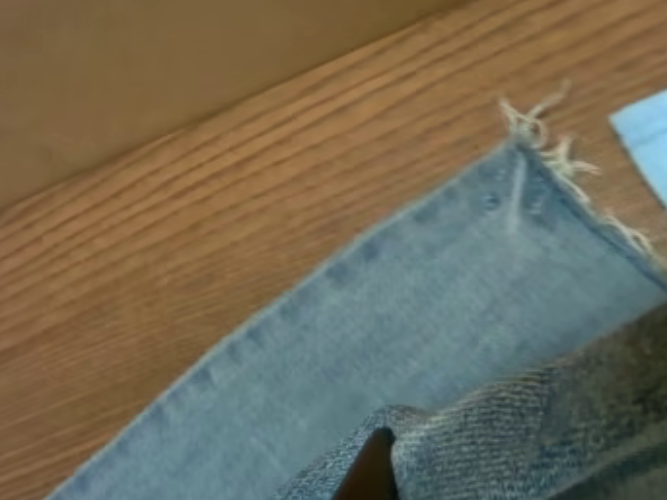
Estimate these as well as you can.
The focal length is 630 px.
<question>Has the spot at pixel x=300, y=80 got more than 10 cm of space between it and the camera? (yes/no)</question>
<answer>yes</answer>
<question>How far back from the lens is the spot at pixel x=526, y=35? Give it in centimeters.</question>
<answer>approximately 25.5 cm</answer>
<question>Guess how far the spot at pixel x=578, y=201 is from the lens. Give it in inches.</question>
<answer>approximately 9.0 in</answer>
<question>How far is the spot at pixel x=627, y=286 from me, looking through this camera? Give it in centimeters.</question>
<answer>approximately 21.5 cm</answer>
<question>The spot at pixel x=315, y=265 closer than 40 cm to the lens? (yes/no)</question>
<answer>yes</answer>
